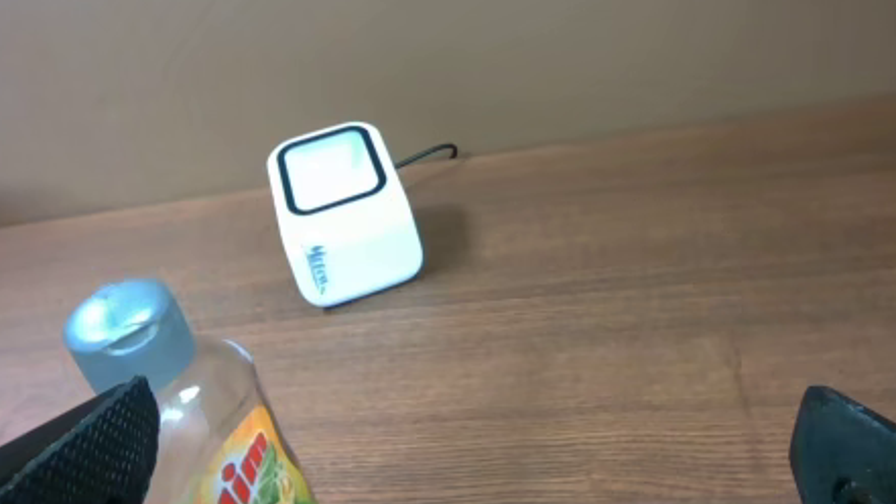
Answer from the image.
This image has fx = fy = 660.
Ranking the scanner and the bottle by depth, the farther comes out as the scanner.
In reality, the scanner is 9 cm wide.
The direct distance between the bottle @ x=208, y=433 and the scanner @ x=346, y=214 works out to 25 cm.
